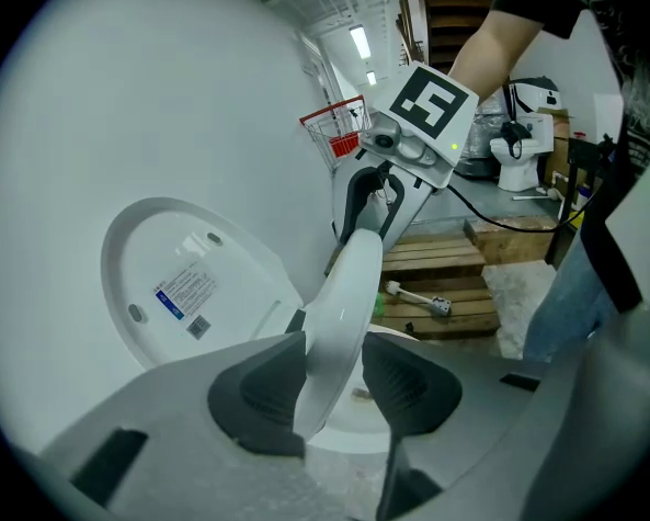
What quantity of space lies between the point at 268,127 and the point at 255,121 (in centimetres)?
8.3

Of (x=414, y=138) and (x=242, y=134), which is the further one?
(x=242, y=134)

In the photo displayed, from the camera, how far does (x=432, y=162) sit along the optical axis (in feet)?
0.402

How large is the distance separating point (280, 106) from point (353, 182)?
3.577ft

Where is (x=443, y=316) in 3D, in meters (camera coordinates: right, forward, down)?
(0.608, 0.724, 0.298)

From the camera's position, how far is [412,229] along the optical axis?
3.650 ft

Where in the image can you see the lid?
(171, 287)

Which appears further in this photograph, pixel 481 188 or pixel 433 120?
pixel 481 188

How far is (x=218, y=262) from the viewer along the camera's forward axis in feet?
1.396

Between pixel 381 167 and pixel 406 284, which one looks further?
pixel 406 284

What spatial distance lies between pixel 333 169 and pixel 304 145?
1.349 feet

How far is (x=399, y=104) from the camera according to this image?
4.01 inches

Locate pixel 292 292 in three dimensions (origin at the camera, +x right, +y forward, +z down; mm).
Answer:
(-114, 570, 111)

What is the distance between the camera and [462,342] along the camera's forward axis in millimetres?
658

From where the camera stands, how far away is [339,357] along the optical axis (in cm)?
9.9

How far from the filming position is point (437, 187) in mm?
131

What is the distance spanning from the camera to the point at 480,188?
1143mm

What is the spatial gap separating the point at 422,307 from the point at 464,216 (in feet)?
2.438
